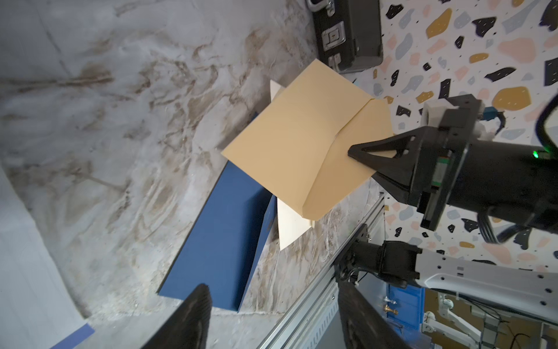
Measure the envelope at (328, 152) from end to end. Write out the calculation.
Actual size ~ 13.9 cm
Edges: (274, 98), (360, 184)
Size in the image = sqrt((360 - 274)**2 + (184 - 98)**2) = 122 px
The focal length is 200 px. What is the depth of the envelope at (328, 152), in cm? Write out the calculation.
Distance from the camera = focal length * actual size / size in the image = 200 * 13.9 / 122 = 22.8 cm
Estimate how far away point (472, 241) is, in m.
0.594
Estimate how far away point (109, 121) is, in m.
0.153
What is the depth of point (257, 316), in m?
0.277
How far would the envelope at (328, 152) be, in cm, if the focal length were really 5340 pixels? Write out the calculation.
Distance from the camera = focal length * actual size / size in the image = 5340 * 13.9 / 122 = 608.4 cm
